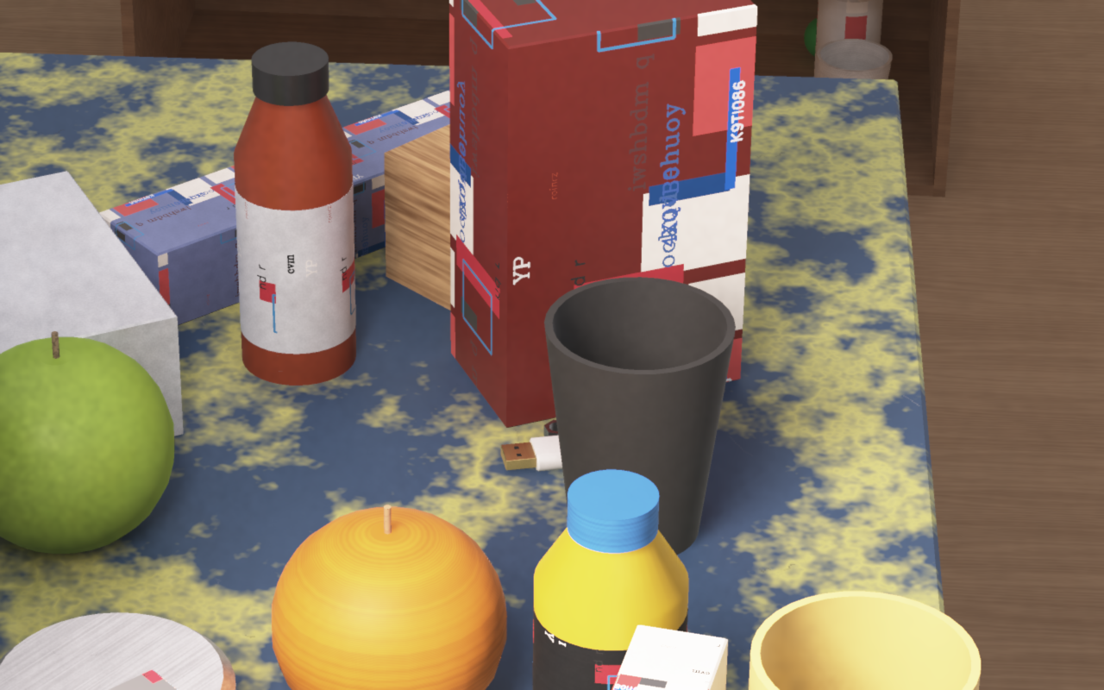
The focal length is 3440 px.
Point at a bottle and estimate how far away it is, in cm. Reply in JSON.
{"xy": [604, 583], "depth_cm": 112.1}
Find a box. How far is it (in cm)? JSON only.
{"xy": [590, 168], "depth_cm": 131.7}
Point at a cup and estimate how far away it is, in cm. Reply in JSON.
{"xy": [642, 404], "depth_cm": 123.8}
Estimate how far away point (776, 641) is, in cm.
111.9
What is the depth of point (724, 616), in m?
1.255
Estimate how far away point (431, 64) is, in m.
3.353
